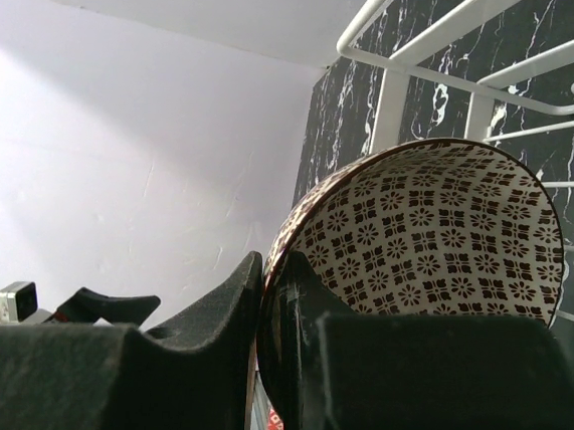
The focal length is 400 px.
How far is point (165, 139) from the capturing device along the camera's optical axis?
0.87 meters

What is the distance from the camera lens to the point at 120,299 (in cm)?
55.8

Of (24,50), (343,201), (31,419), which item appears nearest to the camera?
(31,419)

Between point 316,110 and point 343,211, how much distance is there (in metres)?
0.72

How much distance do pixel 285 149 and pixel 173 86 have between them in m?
0.28

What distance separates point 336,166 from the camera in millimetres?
628

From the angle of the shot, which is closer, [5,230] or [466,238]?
[466,238]

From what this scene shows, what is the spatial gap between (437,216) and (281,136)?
76.2 centimetres

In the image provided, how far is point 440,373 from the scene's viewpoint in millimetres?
31

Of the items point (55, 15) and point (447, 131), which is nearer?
point (447, 131)

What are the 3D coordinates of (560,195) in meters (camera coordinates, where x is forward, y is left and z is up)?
(0.213, -0.151, 0.011)

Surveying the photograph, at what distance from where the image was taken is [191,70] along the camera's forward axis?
85.9 cm

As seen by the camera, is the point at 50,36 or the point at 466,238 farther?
the point at 50,36

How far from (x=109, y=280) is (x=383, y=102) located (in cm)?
83.4

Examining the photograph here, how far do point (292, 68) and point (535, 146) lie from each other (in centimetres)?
73.5

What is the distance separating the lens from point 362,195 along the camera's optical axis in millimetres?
164

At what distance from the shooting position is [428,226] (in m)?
0.18

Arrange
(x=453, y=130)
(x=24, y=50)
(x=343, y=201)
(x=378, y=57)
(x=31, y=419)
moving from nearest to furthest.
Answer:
(x=31, y=419)
(x=343, y=201)
(x=378, y=57)
(x=453, y=130)
(x=24, y=50)

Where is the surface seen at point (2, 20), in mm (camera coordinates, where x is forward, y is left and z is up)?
(785, 563, 385)

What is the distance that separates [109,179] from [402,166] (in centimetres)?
82.3

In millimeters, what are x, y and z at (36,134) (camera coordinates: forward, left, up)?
(819, 517, 167)

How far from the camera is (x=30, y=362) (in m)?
0.03

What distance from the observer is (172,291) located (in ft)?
2.98
